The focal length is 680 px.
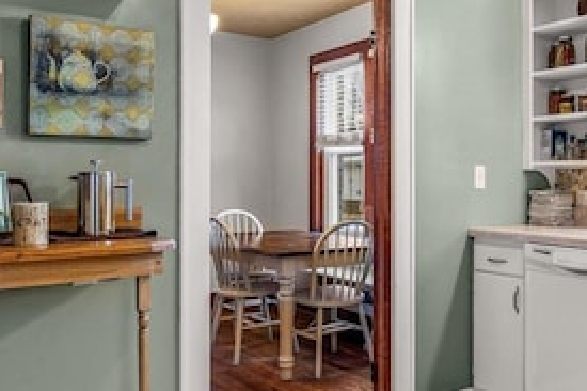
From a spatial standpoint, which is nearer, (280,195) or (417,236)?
(417,236)

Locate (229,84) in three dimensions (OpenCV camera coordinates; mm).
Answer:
(-553, -1039, 6594)

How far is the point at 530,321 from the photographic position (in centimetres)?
288

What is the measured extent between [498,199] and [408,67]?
871 millimetres

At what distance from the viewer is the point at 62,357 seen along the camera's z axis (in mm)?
2367

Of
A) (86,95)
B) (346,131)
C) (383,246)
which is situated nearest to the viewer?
(86,95)

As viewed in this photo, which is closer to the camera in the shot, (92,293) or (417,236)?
(92,293)

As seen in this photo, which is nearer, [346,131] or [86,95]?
[86,95]

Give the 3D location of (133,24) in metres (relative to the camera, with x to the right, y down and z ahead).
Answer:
(-0.52, -0.58, 2.46)

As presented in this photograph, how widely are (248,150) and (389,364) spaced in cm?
385

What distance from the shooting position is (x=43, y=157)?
232 cm

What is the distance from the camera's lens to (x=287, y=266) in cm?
417

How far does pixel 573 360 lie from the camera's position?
8.72ft

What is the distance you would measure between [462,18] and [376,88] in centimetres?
60

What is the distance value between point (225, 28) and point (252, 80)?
538mm

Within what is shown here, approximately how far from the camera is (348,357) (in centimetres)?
458

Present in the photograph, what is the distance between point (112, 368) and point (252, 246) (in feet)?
6.57

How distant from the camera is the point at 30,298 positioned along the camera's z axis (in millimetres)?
2319

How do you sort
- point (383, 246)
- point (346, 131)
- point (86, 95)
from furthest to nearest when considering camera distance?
point (346, 131), point (383, 246), point (86, 95)

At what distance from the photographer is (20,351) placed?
7.57ft

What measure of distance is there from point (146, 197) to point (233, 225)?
3.68 metres

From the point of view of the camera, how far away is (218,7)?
5.69 m

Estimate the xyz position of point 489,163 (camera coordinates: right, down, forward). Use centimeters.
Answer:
(101, -17, 336)
